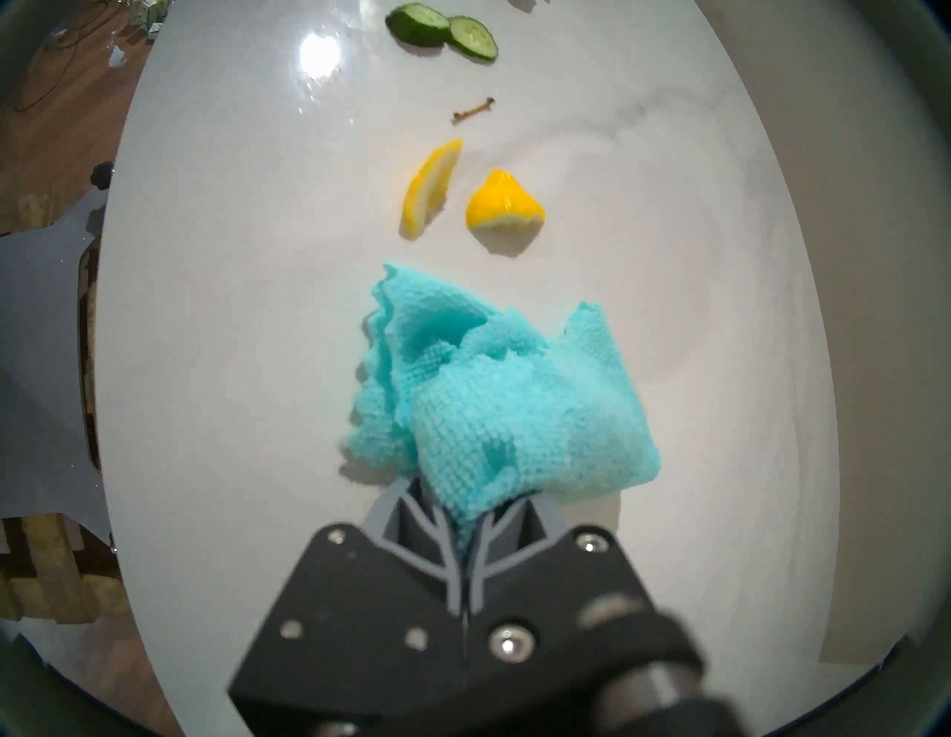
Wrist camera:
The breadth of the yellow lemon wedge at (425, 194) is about 0.5 inches.
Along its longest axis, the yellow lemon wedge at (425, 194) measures 1.5 inches.
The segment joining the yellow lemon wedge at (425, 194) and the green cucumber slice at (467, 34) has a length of 4.2 inches.
